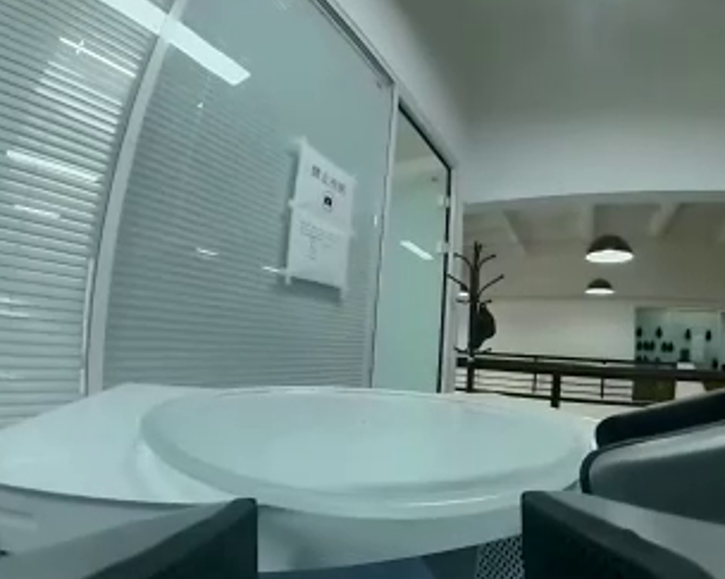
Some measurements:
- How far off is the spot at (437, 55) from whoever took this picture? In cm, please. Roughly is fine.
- 211 centimetres
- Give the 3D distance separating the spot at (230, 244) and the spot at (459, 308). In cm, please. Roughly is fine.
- 171 centimetres
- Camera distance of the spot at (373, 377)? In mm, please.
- 1482 millimetres
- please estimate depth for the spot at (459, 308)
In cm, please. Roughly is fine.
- 230 centimetres
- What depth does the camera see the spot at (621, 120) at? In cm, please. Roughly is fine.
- 190 centimetres
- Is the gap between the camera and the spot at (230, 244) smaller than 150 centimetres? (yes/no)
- yes
